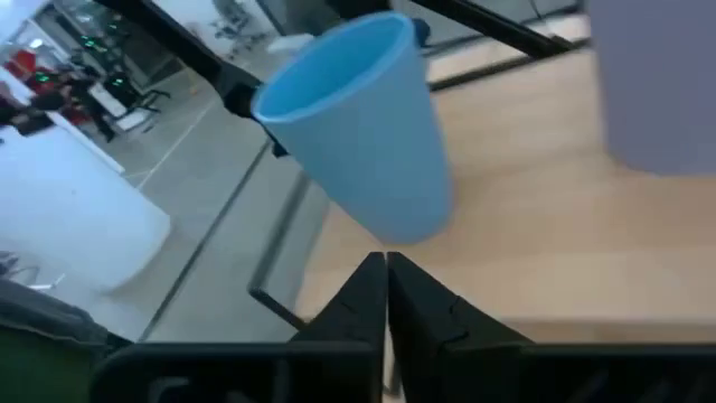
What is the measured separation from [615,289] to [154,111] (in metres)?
5.777

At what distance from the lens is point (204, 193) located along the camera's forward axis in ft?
8.794

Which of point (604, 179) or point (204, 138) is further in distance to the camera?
point (204, 138)

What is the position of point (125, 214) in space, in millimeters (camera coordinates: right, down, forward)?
(-1480, 68, 2323)

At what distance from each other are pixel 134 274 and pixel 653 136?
276.7 cm

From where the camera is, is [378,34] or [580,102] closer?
[378,34]

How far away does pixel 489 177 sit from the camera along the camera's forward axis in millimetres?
212

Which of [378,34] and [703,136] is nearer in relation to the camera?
[703,136]

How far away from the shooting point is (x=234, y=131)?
3268mm

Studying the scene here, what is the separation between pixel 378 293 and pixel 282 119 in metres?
0.094

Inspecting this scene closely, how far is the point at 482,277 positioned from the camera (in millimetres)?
172

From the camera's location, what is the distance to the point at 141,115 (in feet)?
15.993

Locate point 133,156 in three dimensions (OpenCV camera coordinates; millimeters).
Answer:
(-2472, -532, 4017)

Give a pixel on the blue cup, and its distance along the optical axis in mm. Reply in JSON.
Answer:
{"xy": [360, 123], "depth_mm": 148}

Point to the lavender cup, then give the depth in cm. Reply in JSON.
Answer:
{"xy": [656, 83], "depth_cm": 13.0}

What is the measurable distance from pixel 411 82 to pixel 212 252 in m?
2.134

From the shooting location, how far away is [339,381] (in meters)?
0.036

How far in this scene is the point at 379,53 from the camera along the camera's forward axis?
0.627ft

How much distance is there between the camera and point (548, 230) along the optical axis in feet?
0.565
